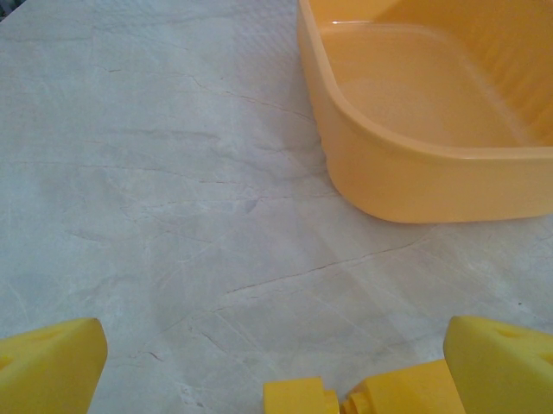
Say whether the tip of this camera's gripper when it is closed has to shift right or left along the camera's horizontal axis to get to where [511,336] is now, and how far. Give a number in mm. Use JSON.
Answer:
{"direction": "right", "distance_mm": 53}

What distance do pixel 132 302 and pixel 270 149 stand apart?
0.121m

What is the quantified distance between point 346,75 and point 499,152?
17.0 centimetres

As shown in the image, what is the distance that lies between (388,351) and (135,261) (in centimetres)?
12.5

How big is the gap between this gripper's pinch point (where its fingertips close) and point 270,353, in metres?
0.057

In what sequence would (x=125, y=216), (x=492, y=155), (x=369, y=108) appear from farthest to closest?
1. (x=369, y=108)
2. (x=125, y=216)
3. (x=492, y=155)

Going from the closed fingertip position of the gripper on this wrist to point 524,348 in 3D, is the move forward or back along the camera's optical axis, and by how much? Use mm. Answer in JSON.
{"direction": "back", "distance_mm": 22}

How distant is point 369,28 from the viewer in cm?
31.0

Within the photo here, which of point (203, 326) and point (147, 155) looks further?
point (147, 155)

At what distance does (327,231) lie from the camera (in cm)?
18.1

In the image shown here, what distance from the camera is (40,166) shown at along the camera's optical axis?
20.6cm

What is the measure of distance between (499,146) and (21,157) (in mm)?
309

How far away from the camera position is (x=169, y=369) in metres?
0.139

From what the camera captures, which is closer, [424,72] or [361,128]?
[361,128]

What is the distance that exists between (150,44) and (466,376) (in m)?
0.323

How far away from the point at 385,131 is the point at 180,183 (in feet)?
0.397

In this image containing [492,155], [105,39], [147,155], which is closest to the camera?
[492,155]

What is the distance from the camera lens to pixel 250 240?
177 mm

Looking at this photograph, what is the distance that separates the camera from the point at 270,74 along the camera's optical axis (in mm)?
272

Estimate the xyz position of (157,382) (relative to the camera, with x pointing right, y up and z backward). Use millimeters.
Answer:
(-46, -70, -136)

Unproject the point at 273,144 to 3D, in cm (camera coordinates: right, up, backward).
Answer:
(0.1, 4.2, -22.2)

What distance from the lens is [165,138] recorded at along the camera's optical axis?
0.733ft

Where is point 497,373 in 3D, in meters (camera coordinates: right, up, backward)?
(0.049, -0.036, -0.073)

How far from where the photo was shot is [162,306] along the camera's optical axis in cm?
15.5

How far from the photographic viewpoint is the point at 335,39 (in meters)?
0.301

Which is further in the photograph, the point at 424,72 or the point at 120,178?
the point at 424,72

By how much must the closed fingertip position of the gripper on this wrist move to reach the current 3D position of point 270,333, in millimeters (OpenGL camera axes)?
(-1, -20, -56)
